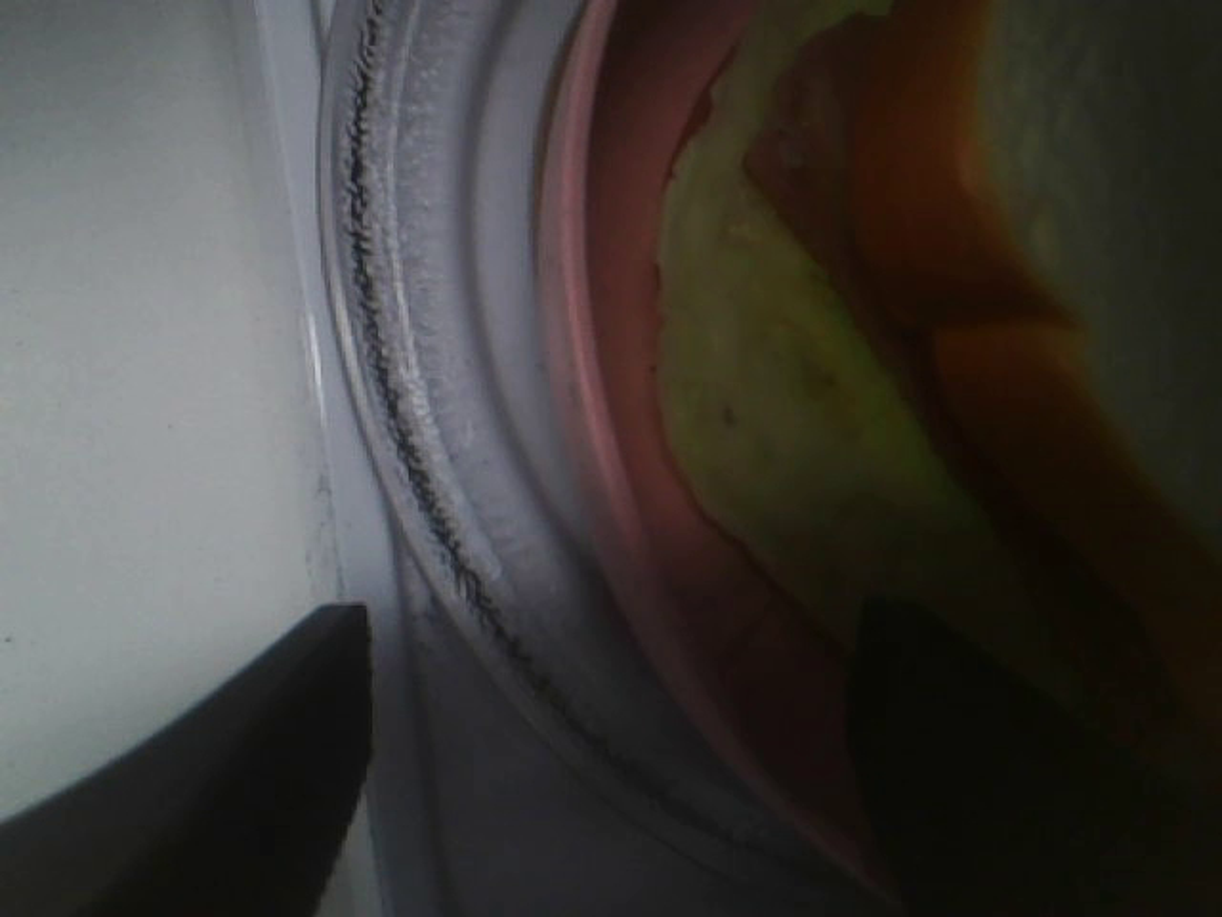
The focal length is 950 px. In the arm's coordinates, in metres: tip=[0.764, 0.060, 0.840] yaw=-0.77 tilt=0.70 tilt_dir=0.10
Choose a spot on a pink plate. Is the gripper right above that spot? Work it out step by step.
Pink plate: pixel (611, 497)
Going straight down, the gripper lands at: (511, 651)
Gap right in the picture ≈ 0.000 m
Gap up in the picture ≈ 0.022 m
Picture right, in the arm's axes = (cos(yaw), sin(yaw)) = (cos(-0.77), sin(-0.77)) = (0.718, -0.696)
Picture up, in the arm's axes = (-sin(yaw), cos(yaw)) = (0.696, 0.718)
Move = gap right × picture right + gap up × picture up = 0.000 × (0.718, -0.696) + 0.022 × (0.696, 0.718) = (0.015, 0.016) m
Target = tip + move = (0.764, 0.060) + (0.015, 0.016) = (0.779, 0.076) m
Distance to move = √(0.015² + 0.016²) = 0.022 m
Lined up (within 0.02 m)? 0.022 ≥ 0.02, so no
